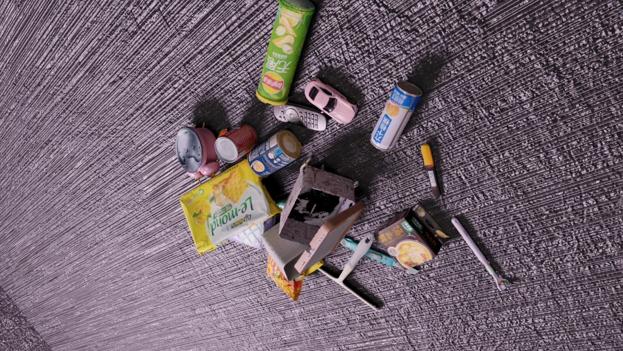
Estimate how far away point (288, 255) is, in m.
1.071
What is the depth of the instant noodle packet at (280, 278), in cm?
120.4
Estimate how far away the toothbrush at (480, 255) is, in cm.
94.9
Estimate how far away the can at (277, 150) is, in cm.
104.0
